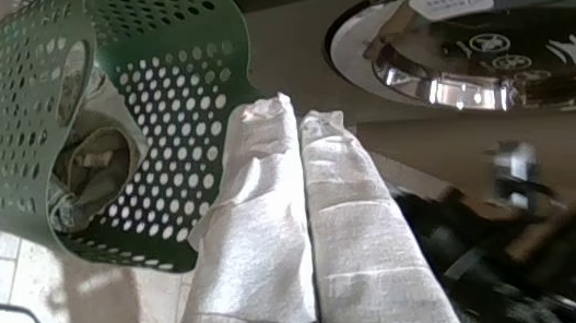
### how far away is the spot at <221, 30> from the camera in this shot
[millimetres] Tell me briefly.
The spot at <221, 30> is at a depth of 1017 mm.

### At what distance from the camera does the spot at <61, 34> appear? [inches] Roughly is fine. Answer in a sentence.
The range from the camera to the spot at <61, 34> is 34 in.

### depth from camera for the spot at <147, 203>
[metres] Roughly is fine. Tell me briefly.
The spot at <147, 203> sits 1.07 m from the camera.

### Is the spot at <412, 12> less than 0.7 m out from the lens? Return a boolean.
False

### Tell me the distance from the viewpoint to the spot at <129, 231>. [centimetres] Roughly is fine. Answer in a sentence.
The spot at <129, 231> appears at a camera distance of 106 cm.

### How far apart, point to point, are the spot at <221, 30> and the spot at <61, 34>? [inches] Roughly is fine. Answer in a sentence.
A straight line from the spot at <221, 30> to the spot at <61, 34> would be 10 in long.

